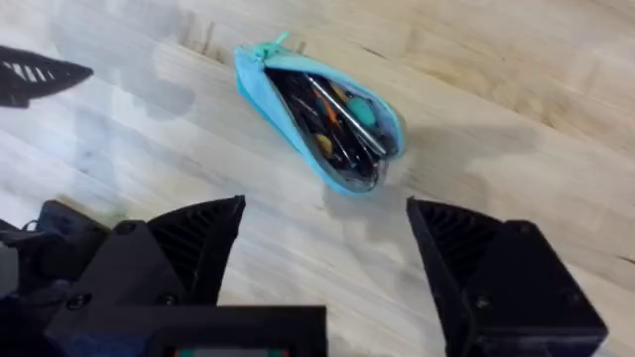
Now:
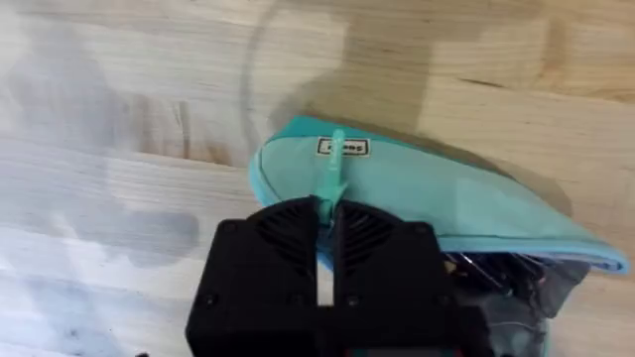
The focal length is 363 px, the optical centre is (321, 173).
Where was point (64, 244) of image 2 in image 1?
[112, 89]
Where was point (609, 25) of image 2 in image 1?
[441, 37]
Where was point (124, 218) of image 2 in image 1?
[153, 82]
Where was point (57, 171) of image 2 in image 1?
[128, 43]
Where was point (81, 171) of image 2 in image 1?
[142, 47]
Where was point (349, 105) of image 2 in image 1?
[300, 46]
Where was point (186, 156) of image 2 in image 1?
[203, 53]
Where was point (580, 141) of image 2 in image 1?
[421, 99]
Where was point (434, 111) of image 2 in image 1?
[344, 61]
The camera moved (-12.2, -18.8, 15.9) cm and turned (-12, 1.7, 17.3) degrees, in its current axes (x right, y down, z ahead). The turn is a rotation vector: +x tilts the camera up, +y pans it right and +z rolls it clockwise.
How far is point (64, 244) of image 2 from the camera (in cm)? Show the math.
Same point in image 1: (112, 89)
Lens distortion: small
Corrected for the turn = (112, 89) rotated by (12, -1.7, -17.3) degrees = (57, 78)
Parallax in y = 78 - 244 = -166 px
Pixels from centre = 78 - 173 = -95 px
Depth = (focal length × move down - pixels from centre × move ahead) / parallax = (363 × (-18.8) - (-95) × 15.9) / (-166) = (-6824.4 - (-1510.5)) / (-166) = -5313.9 / (-166) = 32.0 cm
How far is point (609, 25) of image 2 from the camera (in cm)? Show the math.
Same point in image 1: (441, 37)
Lens distortion: small
Corrected for the turn = (441, 37) rotated by (12, -1.7, -17.3) degrees = (380, -89)
Parallax in x = 380 - 609 = -229 px
Pixels from centre = 380 - 321 = 59 px
Depth = (focal length × move right - pixels from centre × move ahead) / parallax = (363 × (-12.2) - 59 × 15.9) / (-229) = (-4428.6 - 938.1) / (-229) = -5366.7 / (-229) = 23.4 cm
